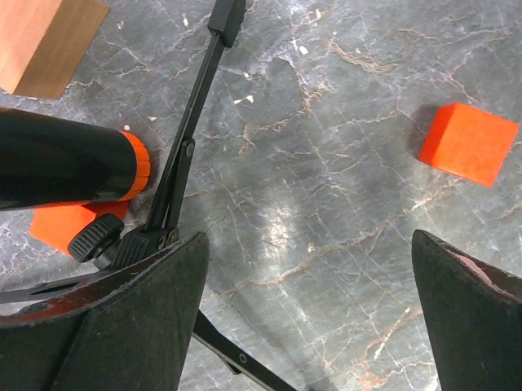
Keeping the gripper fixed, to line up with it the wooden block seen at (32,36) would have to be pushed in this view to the right.
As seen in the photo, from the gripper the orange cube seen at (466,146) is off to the right.
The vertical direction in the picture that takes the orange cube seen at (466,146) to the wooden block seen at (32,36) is up.
